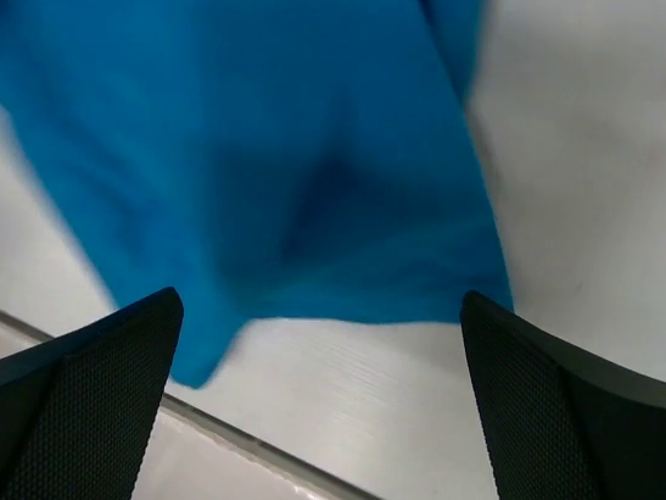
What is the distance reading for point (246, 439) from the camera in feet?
1.128

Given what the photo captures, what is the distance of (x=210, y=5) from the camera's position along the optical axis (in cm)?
13.9

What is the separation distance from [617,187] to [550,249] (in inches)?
1.14

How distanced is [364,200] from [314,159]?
2.2 centimetres

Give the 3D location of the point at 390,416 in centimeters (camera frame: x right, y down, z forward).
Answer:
(3.1, 8.8, 25.4)

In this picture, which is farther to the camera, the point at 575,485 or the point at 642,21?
the point at 642,21

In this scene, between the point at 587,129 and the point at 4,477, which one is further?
the point at 587,129

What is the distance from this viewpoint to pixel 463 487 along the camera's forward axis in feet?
0.894

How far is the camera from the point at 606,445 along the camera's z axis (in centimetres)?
6.9

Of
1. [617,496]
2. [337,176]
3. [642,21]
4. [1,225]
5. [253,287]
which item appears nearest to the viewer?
[617,496]

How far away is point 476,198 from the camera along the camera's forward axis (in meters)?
0.150

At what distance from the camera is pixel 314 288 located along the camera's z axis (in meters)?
0.203

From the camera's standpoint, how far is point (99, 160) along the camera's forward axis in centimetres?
20.4

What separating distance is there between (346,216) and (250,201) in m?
0.039

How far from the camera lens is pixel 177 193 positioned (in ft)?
0.638

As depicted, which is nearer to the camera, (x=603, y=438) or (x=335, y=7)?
(x=603, y=438)

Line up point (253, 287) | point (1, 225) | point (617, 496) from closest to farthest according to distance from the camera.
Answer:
1. point (617, 496)
2. point (253, 287)
3. point (1, 225)

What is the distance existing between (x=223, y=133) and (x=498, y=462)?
133 millimetres

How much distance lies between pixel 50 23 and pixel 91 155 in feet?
0.173

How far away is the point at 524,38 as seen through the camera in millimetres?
119

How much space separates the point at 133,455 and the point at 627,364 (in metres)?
0.167

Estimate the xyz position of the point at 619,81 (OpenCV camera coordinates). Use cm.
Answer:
(7.2, -4.2, 11.7)

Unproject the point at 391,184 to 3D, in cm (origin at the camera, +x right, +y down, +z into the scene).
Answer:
(1.9, -2.2, 15.8)
